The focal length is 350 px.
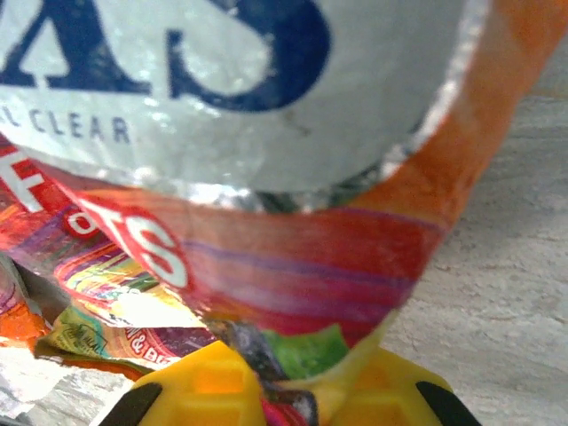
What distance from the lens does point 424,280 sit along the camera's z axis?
0.310 ft

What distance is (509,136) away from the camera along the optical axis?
0.072 meters

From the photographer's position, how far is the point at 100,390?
0.698 ft

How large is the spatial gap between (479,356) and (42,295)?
189mm

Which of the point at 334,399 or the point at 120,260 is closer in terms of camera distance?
the point at 334,399

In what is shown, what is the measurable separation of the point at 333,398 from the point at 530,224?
6.0cm

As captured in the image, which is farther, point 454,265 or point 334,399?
point 454,265

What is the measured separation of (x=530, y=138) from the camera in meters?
0.071

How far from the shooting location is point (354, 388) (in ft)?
0.204

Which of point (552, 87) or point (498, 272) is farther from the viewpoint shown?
point (498, 272)

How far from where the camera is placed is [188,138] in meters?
0.044

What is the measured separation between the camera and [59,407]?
0.256m

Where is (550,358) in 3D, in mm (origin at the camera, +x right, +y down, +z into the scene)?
(71, 39, 92)

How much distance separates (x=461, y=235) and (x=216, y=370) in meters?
0.065

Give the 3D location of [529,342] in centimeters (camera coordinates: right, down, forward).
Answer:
(6.5, 3.4, 9.2)

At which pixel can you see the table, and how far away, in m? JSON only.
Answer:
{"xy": [515, 266], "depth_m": 0.084}

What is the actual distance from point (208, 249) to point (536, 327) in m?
0.089

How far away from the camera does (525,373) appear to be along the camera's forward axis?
0.097 m
